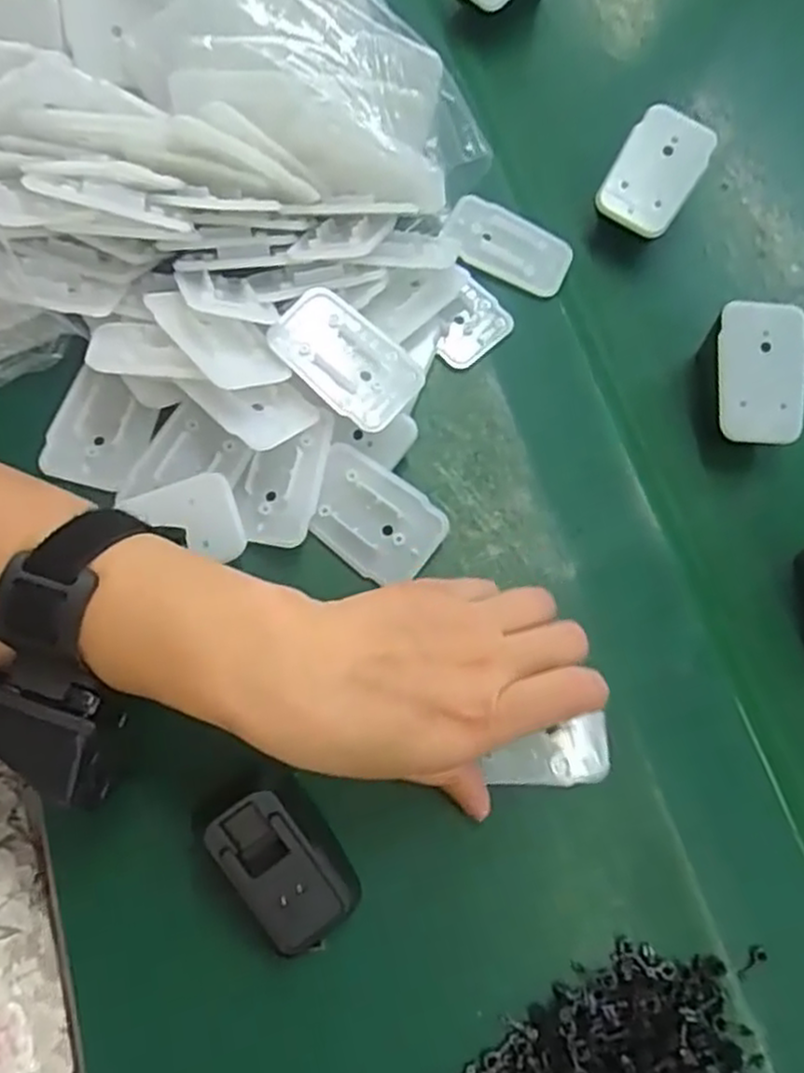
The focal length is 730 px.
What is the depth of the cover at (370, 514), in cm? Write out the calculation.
Opposite edges: (326, 462), (441, 544)
Real size ≈ 6.6 cm
Size in pixels = √((441 − 326)² + (544 − 462)²) = 141 px
Distance = focal length × real size ÷ size in pixels = 730 × 6.6 ÷ 141 = 34.2 cm
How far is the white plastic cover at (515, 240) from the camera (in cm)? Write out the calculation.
Opposite edges: (447, 216), (566, 275)
Real size ≈ 7.2 cm
Size in pixels = √((566 − 447)² + (275 − 216)²) = 133 px
Distance = focal length × real size ÷ size in pixels = 730 × 7.2 ÷ 133 = 39.5 cm
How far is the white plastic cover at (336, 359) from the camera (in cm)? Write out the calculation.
Opposite edges: (291, 305), (402, 411)
Real size ≈ 7.1 cm
Size in pixels = √((402 − 291)² + (411 − 305)²) = 153 px
Distance = focal length × real size ÷ size in pixels = 730 × 7.1 ÷ 153 = 33.9 cm
